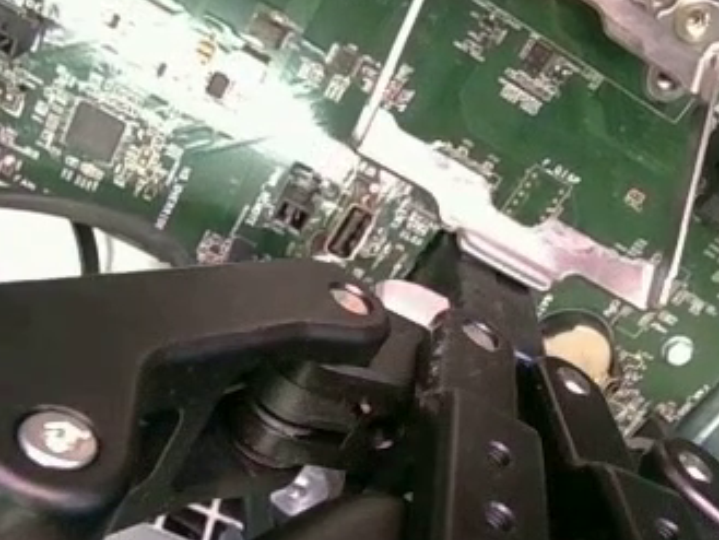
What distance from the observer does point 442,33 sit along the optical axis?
7.12 inches

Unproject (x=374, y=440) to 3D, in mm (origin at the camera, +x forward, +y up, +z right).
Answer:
(116, -23, 2)

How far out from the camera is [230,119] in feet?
0.632

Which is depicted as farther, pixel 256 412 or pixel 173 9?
pixel 173 9

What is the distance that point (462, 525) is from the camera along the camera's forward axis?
0.077 meters

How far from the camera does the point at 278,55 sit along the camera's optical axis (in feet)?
0.609

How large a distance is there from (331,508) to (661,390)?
159 millimetres

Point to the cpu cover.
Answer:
(529, 241)

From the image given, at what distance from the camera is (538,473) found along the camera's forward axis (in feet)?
0.303

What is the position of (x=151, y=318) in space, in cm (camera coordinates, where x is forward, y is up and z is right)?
(9.2, -0.5, -2.1)

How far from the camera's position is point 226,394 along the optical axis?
11.0 cm

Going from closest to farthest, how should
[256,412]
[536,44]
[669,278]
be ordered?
[256,412]
[536,44]
[669,278]

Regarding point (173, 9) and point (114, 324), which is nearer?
point (114, 324)

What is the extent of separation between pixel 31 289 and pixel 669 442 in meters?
0.086

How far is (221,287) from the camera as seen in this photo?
0.104 metres

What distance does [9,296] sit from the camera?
0.274 feet

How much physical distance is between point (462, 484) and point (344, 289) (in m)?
0.043
